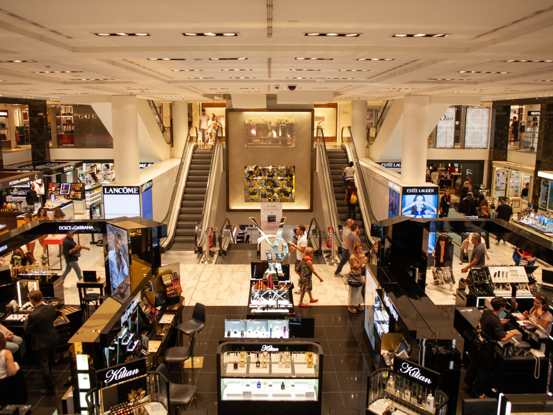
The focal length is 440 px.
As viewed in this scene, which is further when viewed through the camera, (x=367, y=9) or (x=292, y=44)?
(x=292, y=44)

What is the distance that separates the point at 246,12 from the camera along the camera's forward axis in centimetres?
315

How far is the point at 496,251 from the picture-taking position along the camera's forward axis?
43.3 feet

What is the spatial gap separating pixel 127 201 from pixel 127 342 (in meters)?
7.27

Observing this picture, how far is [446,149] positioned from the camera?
21.0 meters

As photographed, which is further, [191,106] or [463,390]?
[191,106]

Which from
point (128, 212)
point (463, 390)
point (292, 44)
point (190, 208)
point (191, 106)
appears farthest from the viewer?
point (191, 106)

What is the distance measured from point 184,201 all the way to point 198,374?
9521 mm

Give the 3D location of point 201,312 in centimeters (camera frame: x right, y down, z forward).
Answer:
(-121, 168, 708)

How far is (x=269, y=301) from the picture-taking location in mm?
7656

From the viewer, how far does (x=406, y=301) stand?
623 centimetres

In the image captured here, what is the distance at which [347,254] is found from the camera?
10.5 m

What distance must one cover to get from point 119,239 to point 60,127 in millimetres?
20461

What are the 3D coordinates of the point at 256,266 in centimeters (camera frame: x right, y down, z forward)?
(-39, 115, 861)

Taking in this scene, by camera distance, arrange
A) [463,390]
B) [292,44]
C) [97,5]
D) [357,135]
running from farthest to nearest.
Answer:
[357,135]
[463,390]
[292,44]
[97,5]

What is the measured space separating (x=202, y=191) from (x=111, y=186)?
4.09 meters

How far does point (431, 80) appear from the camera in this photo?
26.8 ft

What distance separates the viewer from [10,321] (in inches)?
274

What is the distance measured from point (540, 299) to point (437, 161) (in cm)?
1511

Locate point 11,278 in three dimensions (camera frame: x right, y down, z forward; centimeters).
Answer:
(-511, 136, 850)

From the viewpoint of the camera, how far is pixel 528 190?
725 inches

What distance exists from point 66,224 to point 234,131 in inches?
457

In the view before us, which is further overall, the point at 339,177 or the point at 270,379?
the point at 339,177
